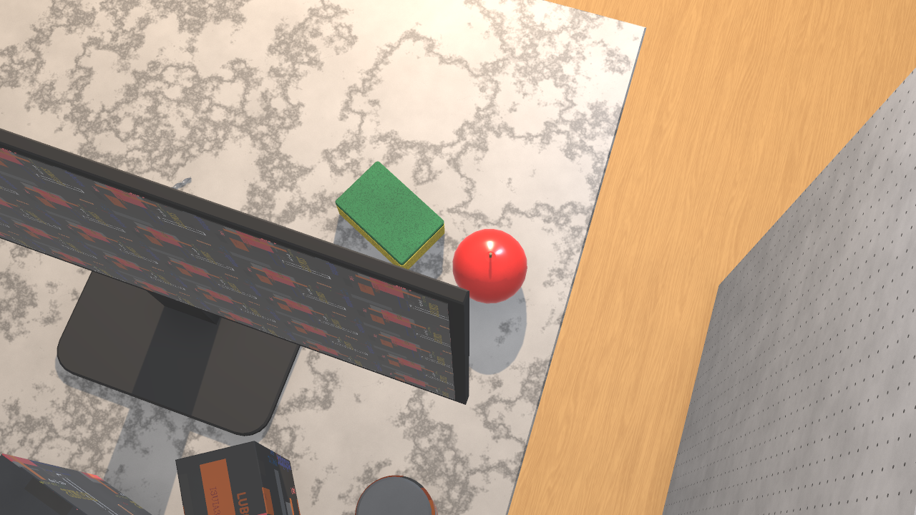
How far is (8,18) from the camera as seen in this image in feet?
3.724

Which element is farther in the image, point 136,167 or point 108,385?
point 136,167

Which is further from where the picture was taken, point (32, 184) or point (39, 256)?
point (39, 256)

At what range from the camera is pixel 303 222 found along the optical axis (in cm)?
107.0

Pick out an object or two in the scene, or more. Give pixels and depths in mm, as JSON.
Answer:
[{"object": "monitor", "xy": [222, 282], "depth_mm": 726}]

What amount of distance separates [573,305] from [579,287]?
0.033 m

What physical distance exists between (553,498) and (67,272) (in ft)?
3.298

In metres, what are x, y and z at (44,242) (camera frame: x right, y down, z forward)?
(-0.326, -0.012, 0.843)

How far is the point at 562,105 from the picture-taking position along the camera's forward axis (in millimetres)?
1102

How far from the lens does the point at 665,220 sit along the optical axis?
6.355 ft

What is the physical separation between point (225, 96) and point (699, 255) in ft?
3.499

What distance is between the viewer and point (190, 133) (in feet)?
3.599

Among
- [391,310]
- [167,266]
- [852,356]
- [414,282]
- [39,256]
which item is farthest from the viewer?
[39,256]

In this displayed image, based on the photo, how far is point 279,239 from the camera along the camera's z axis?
1.788ft

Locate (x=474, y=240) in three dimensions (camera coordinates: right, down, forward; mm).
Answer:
(15, -16, 1000)

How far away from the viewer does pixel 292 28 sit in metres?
1.129

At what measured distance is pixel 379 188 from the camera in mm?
1041

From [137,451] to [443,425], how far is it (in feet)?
0.951
